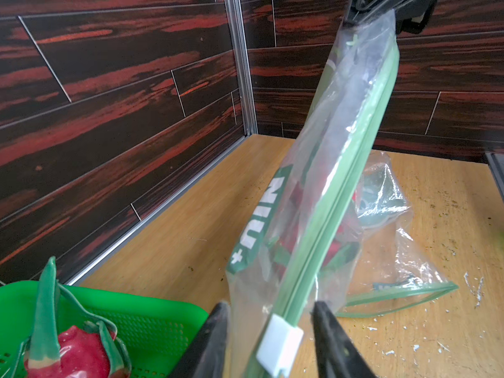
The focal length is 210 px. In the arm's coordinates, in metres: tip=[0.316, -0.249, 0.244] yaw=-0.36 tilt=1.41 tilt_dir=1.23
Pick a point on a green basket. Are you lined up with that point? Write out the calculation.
Green basket: at (152, 301)
Spot straight below the gripper: (266, 311)
Gap right in the image ≈ -0.157 m
Gap up in the image ≈ 0.086 m
Image right, in the arm's axes = (cos(yaw), sin(yaw)) = (cos(-0.36), sin(-0.36)) = (0.936, -0.352)
Image up, in the arm's axes = (-sin(yaw), cos(yaw)) = (0.352, 0.936)
Move = gap right * image right + gap up * image up = -0.157 * (0.936, -0.352) + 0.086 * (0.352, 0.936) = (-0.117, 0.136) m
New position = tip + move = (0.316, -0.249) + (-0.117, 0.136) = (0.199, -0.113) m
Length of the move = sqrt((-0.117)^2 + 0.136^2) = 0.179 m
Lined up (within 0.02 m)? 0.179 >= 0.02, so no
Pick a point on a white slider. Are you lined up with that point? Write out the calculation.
White slider: at (280, 346)
Spot straight below the gripper: (266, 311)
Gap right in the image ≈ 0.006 m
Gap up in the image ≈ -0.015 m
Image right, in the arm's axes = (cos(yaw), sin(yaw)) = (cos(-0.36), sin(-0.36)) = (0.936, -0.352)
Image up, in the arm's axes = (-sin(yaw), cos(yaw)) = (0.352, 0.936)
Move = gap right * image right + gap up * image up = 0.006 * (0.936, -0.352) + (-0.015) * (0.352, 0.936) = (0.000, -0.016) m
New position = tip + move = (0.316, -0.249) + (0.000, -0.016) = (0.316, -0.265) m
Length of the move = sqrt(0.000^2 + (-0.016)^2) = 0.016 m
Lined up (within 0.02 m)? 0.016 < 0.02, so yes
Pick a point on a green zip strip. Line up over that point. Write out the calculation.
Green zip strip: at (342, 183)
Spot straight below the gripper: (266, 311)
Gap right in the image ≈ 0.042 m
Gap up in the image ≈ 0.038 m
Image right, in the arm's axes = (cos(yaw), sin(yaw)) = (cos(-0.36), sin(-0.36)) = (0.936, -0.352)
Image up, in the arm's axes = (-sin(yaw), cos(yaw)) = (0.352, 0.936)
Move = gap right * image right + gap up * image up = 0.042 * (0.936, -0.352) + 0.038 * (0.352, 0.936) = (0.053, 0.021) m
New position = tip + move = (0.316, -0.249) + (0.053, 0.021) = (0.369, -0.228) m
Length of the move = sqrt(0.053^2 + 0.021^2) = 0.057 m
Lined up to begin with (within 0.02 m)? 0.057 >= 0.02, so no
